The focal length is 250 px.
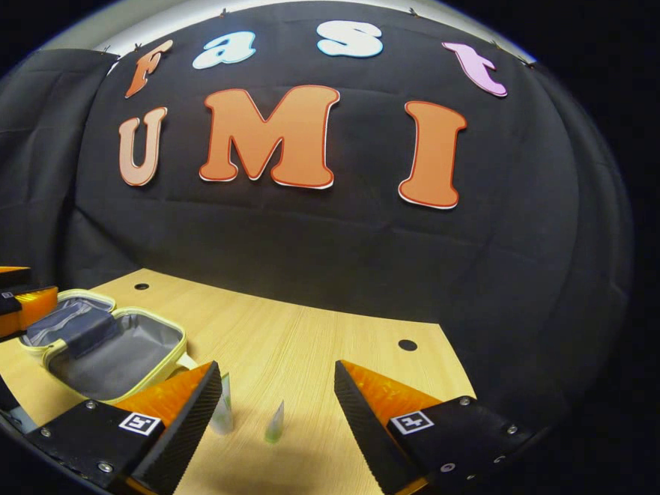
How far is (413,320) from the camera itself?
2.165 ft

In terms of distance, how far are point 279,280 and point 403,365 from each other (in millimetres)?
407

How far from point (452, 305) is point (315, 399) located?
47.8 centimetres

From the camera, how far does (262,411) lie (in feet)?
0.993

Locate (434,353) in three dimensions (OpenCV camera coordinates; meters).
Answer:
(0.283, 0.284, 0.534)

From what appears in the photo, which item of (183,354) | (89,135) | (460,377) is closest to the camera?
(183,354)

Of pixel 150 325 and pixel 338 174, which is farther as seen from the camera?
pixel 338 174

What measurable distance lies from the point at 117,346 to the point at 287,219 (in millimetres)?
505

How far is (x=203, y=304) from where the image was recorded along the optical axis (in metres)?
0.595

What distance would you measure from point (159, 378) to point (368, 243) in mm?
535

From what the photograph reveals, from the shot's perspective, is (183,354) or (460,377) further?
(460,377)

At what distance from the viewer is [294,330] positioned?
0.561 m

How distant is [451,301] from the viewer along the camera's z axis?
625 millimetres

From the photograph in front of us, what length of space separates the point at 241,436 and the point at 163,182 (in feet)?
2.426

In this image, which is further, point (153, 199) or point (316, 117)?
point (153, 199)

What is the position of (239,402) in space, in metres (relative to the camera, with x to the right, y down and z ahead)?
(-0.134, 0.288, 0.310)

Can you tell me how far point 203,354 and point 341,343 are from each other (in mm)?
312

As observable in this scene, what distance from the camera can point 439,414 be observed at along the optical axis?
2.81 inches

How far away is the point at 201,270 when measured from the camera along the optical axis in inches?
26.68

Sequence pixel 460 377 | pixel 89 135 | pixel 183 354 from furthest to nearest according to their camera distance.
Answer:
pixel 89 135, pixel 460 377, pixel 183 354

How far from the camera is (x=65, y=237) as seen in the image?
56.7 cm

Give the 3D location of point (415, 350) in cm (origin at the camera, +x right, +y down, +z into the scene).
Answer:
(22.7, 27.4, 54.1)

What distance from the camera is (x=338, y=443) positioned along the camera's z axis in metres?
0.263
